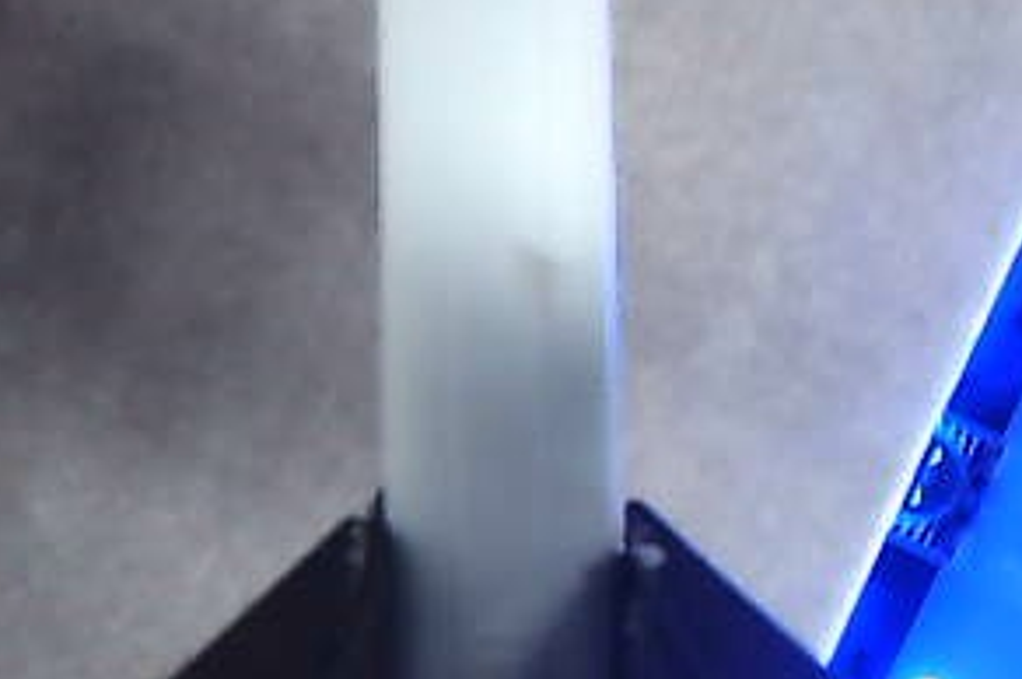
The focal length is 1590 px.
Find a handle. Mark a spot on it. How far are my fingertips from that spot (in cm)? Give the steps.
Where the fingertips would meet: pixel (501, 558), depth ≈ 13.3 cm
Handle: pixel (484, 96), depth ≈ 11.4 cm
Ahead = object depth - fingertip depth = 11.4 - 13.3 = -1.9 cm
Right of the fingertips ≈ -0.1 cm
Down from the fingertips ≈ -3.7 cm
Straight-line distance = √(ahead² + right² + down²) = √((-1.9)² + (-0.1)² + (-3.7)²) = 4.2 cm
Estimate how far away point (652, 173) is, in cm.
23.7
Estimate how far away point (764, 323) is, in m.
0.24
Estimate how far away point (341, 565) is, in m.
0.12
